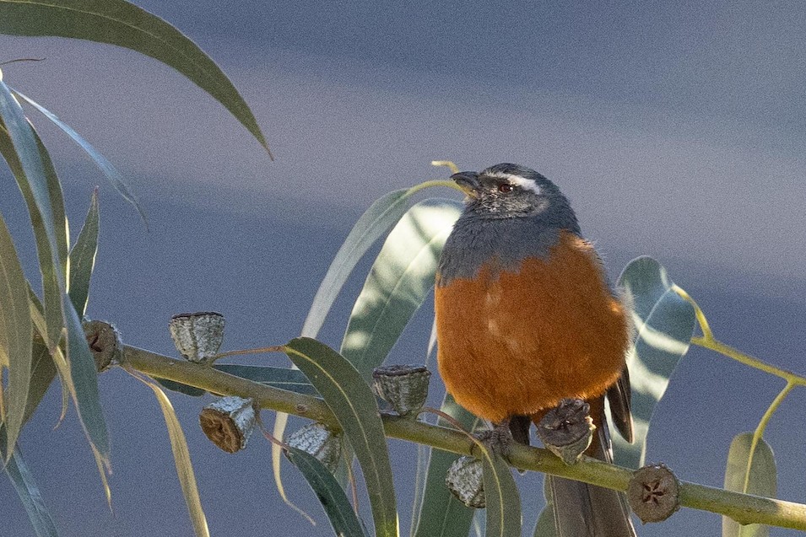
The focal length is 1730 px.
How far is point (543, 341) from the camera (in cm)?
68.5
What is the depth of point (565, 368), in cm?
68.8
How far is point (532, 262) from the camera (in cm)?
71.3
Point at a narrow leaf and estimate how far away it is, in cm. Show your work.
Location: (338, 279)
Opposite edges: (277, 485), (386, 194)
Size in the image = √((386 - 277)² + (485 - 194)²) = 311 px
Physical size ≈ 11.7 cm
Distance = focal length · physical size / size in the image = 1730 · 11.7 / 311 = 65.1 cm
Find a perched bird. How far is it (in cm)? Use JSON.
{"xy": [538, 346], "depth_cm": 68.5}
